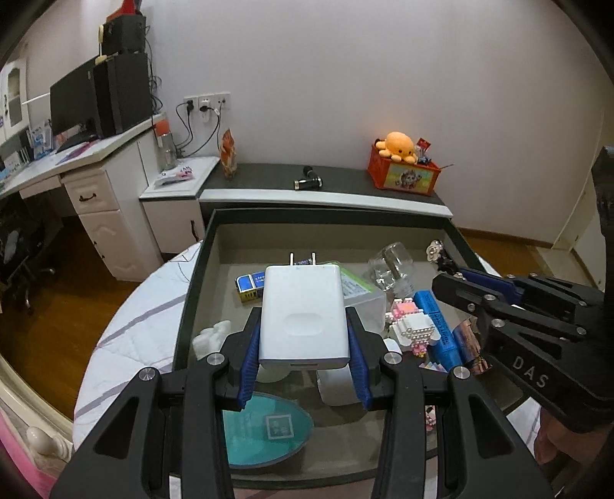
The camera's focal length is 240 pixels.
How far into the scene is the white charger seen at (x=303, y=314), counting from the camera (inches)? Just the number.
4.0

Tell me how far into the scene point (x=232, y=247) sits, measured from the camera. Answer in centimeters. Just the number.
24.8

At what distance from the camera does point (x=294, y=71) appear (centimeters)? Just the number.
85.2

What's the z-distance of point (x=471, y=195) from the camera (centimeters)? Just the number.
129.9

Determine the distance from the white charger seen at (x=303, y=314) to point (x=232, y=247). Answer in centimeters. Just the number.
16.9

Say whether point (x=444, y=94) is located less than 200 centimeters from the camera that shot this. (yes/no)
Yes

